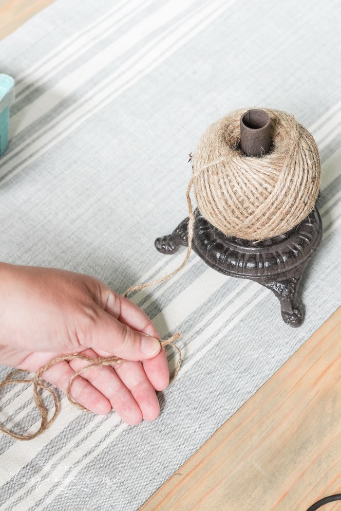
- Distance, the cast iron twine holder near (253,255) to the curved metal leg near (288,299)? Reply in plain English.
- Roughly 1.9 inches.
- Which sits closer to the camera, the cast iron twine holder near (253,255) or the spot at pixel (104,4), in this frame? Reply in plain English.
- The cast iron twine holder near (253,255).
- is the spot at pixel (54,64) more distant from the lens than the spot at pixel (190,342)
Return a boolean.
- True
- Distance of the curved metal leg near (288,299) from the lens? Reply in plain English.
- 25.7 inches, roughly.
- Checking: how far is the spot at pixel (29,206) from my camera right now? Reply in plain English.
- It's 29.1 inches away.
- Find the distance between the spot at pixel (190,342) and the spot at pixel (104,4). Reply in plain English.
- ~14.9 inches
